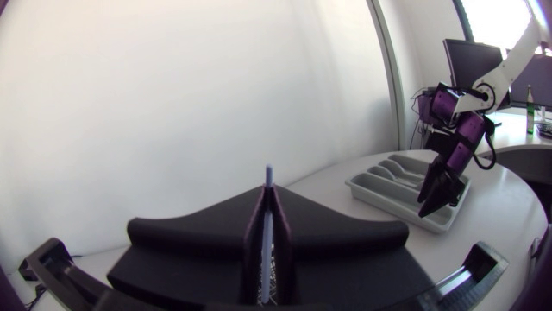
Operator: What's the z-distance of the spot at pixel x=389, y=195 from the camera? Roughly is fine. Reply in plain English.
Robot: Estimated at 19 in.
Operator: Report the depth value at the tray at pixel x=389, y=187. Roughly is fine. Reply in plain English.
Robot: Its depth is about 19 in.
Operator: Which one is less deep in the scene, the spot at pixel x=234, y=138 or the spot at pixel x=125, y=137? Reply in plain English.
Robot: That's the spot at pixel x=125, y=137.
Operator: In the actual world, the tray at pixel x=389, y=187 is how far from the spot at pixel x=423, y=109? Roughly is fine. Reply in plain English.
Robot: Around 38 in, point to point.
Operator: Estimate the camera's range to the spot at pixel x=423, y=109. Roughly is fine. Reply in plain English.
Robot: 40 in or so.
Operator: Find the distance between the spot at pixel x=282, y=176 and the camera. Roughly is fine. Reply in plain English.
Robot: Looks like 30 in.
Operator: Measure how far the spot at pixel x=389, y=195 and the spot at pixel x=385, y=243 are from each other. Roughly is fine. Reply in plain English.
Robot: They're about 23 in apart.
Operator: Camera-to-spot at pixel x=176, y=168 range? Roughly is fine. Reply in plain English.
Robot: Close to 23 in.
